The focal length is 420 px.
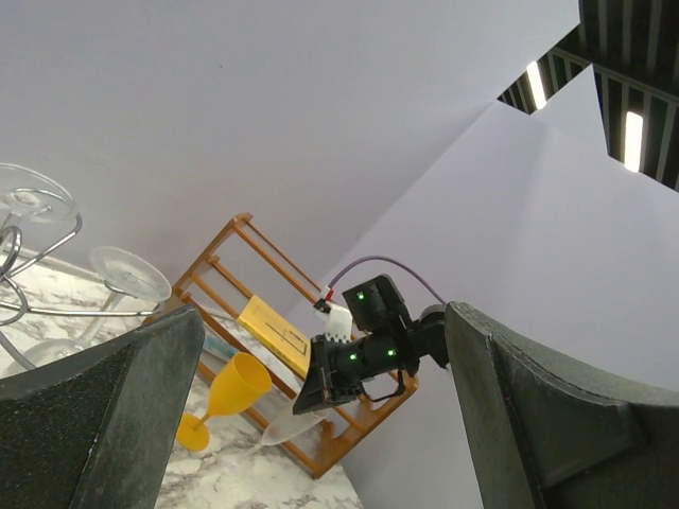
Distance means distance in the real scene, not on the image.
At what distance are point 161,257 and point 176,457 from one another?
1.471 ft

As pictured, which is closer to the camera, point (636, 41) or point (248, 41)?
point (248, 41)

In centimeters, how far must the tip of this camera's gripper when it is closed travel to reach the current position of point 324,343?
45.7

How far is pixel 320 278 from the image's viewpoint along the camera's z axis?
1269 millimetres

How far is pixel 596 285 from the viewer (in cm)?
84.0

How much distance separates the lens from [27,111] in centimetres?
64.1

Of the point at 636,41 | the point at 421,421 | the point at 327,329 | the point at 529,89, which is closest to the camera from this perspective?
the point at 327,329

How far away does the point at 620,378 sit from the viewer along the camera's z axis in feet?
0.264

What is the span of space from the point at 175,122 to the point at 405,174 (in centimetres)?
62.3

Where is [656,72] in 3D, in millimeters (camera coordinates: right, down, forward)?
(1731, -1038, 2278)

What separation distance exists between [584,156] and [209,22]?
0.821 m

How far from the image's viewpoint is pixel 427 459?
0.938m

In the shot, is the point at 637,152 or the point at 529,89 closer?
the point at 637,152

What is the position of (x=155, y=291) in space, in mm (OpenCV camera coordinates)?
(-155, 25, 341)

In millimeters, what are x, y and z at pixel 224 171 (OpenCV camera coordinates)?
(-251, -188, 877)

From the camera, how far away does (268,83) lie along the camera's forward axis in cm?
80.0

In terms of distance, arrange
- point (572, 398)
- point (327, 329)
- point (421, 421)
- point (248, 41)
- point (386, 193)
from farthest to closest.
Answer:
point (386, 193) > point (421, 421) > point (248, 41) > point (327, 329) > point (572, 398)

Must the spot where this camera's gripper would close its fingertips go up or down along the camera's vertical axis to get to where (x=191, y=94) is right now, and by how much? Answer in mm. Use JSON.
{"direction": "up", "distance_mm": 316}

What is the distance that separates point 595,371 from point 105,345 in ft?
0.367

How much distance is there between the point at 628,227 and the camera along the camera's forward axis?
83.6 centimetres

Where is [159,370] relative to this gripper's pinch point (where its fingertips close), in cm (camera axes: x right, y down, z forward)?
(-4.3, 1.2, -3.6)

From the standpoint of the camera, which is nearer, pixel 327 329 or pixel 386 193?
pixel 327 329

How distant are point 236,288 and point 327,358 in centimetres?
43.3

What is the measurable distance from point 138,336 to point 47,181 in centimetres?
31.4

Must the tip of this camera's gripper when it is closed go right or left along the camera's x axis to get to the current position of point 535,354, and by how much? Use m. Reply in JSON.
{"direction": "right", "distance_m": 0.051}

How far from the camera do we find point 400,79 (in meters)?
0.942

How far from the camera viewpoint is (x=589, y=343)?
32.21 inches
